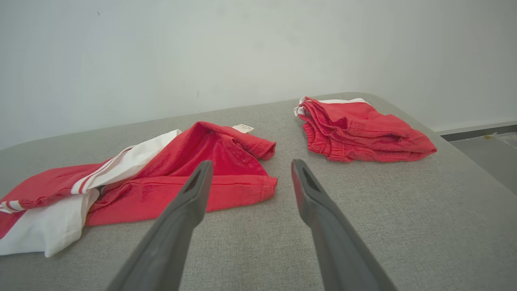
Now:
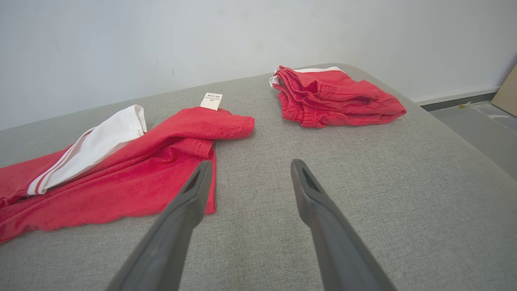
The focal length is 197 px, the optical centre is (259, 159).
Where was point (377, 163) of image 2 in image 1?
[408, 204]
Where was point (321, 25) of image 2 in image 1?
[344, 55]
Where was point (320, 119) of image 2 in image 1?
[348, 154]
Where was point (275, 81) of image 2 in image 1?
[301, 112]
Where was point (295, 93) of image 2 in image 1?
[322, 127]
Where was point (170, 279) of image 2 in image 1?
on the gripper
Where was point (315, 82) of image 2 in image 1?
[344, 118]
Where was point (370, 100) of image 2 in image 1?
[400, 138]
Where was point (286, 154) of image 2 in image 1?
hidden
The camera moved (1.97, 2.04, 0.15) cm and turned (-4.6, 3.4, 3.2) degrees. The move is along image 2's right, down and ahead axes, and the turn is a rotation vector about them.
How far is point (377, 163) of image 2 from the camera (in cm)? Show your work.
Match in image 1: (408, 204)
Lens distortion: small
Without the rotation = (408, 204) rotated by (4.6, -3.4, -3.2) degrees = (390, 179)
Shift in y = 179 - 163 = 16 px
Pixels from centre = 179 - 159 = 20 px
Depth = (focal length * move down - pixels from centre * move ahead) / shift = (197 * 2.04 - 20 * 0.15) / 16 = (401.88 - 3) / 16 = 398.88 / 16 = 24.9 cm
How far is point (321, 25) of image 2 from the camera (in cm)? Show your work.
Match in image 1: (344, 55)
Lens distortion: small
Without the rotation = (344, 55) rotated by (4.6, -3.4, -3.2) degrees = (328, 32)
Shift in x = 328 - 321 = 7 px, too small to triangulate
Estimated depth ≈ 56.5 cm
